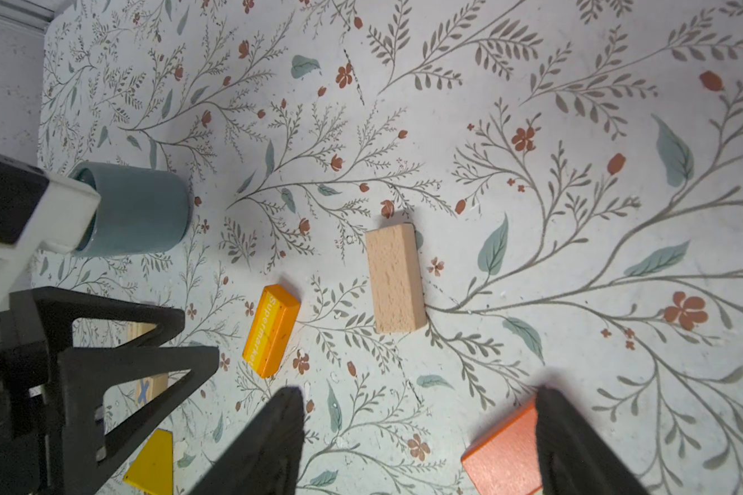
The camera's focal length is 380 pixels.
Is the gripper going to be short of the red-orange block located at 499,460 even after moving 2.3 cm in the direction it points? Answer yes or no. Yes
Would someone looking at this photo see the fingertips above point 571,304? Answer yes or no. No
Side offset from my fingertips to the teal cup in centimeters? left 23.7
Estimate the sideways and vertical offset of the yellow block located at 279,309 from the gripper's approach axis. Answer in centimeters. left 10.0; down 10.5
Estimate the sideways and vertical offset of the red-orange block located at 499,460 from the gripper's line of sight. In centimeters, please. right 4.2; down 11.0
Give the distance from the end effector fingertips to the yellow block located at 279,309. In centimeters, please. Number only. 20.9
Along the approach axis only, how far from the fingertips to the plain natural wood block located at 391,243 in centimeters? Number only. 13.3
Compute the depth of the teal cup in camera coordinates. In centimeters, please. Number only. 32.4
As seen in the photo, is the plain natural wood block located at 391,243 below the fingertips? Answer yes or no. No
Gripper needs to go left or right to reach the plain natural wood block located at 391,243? left
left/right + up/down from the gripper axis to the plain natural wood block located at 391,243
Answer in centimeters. left 1.5; down 4.0
